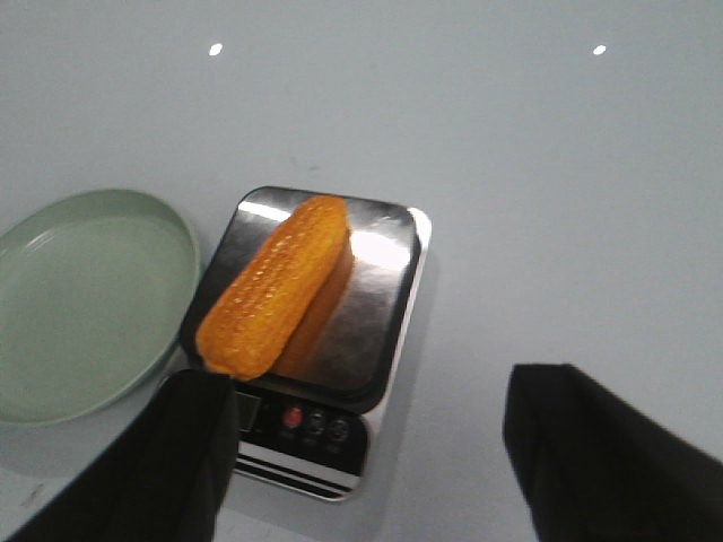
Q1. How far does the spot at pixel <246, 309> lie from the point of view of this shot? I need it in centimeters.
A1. About 31.7 cm from the camera.

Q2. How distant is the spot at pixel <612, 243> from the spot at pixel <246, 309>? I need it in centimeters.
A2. ~25.2 cm

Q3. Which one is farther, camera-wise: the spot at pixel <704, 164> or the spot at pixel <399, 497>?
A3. The spot at pixel <704, 164> is further.

